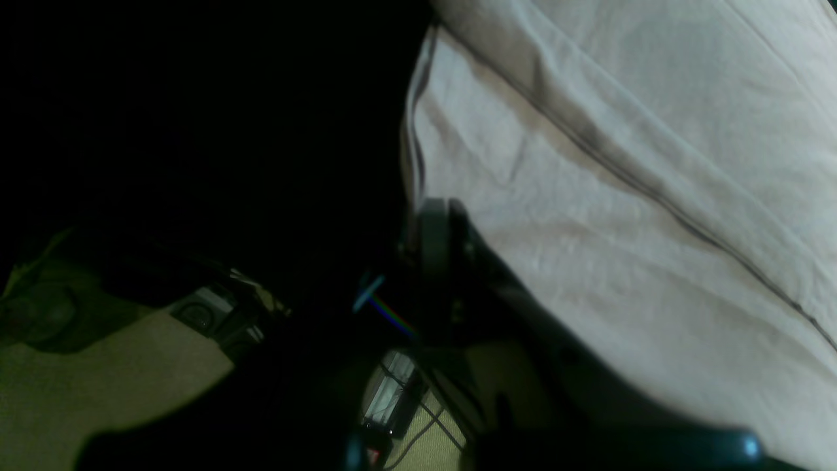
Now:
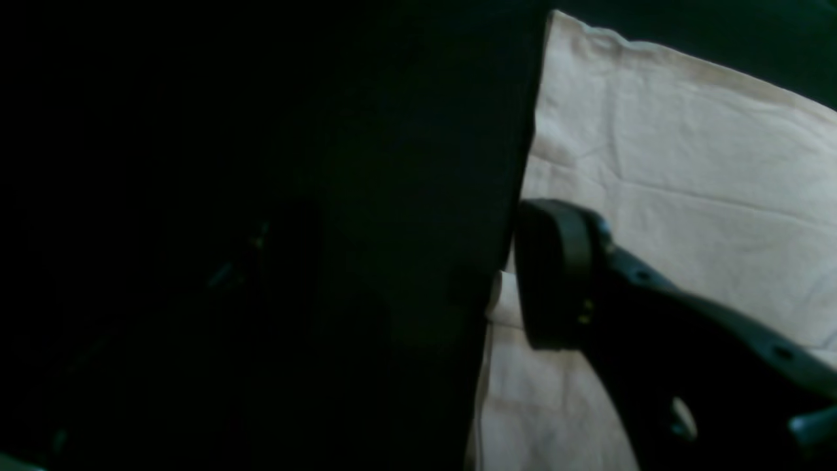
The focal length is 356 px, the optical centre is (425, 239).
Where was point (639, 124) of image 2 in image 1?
out of view
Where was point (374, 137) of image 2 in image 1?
out of view
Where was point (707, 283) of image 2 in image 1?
[713, 103]
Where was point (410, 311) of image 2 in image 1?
out of view
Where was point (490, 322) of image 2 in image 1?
[442, 15]
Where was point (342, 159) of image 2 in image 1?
out of view
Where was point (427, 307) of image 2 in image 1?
out of view
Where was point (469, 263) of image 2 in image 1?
out of view
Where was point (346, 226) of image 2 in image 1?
out of view
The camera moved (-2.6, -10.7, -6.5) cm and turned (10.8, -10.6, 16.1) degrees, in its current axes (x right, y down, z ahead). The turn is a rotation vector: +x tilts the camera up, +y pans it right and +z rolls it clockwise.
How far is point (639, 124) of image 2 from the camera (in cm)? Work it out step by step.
Match in image 1: out of view, so can't triangulate
Depth ≈ 23.9 cm
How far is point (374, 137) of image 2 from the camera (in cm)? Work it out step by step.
Match in image 1: out of view, so can't triangulate
Depth ≈ 21.9 cm
